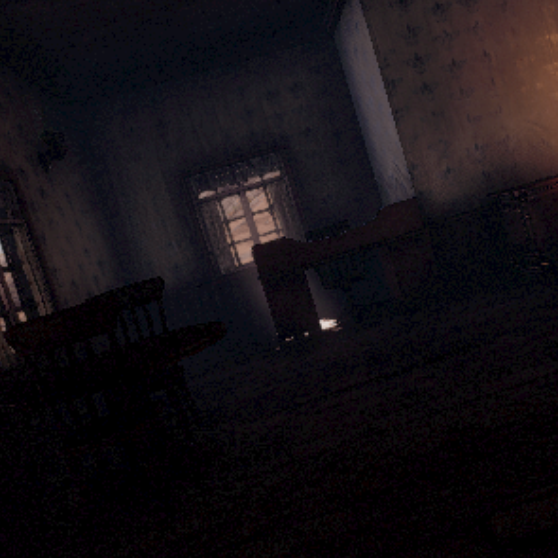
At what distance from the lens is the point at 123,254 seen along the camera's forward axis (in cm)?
885

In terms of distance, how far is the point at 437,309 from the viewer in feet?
20.8

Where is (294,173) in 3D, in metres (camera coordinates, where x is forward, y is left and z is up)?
(8.81, -0.25, 1.56)

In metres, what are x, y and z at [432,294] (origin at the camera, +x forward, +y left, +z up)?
(7.31, -1.90, -0.17)

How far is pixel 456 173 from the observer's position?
690 centimetres

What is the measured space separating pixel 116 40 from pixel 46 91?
1189 millimetres

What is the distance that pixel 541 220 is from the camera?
6.13 m

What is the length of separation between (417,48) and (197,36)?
2840 mm

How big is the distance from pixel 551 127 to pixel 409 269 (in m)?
2.44

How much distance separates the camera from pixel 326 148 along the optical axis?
879 cm

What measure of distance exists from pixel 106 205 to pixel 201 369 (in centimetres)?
304

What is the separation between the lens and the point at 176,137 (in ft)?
28.7

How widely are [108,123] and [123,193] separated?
996 millimetres

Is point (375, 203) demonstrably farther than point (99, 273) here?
Yes

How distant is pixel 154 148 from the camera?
8.75 meters

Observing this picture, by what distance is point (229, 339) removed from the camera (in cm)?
880

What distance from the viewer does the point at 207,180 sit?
28.6ft

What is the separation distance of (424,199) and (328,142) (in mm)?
2365

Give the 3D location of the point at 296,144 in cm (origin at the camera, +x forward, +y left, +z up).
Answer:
(878, -28, 197)
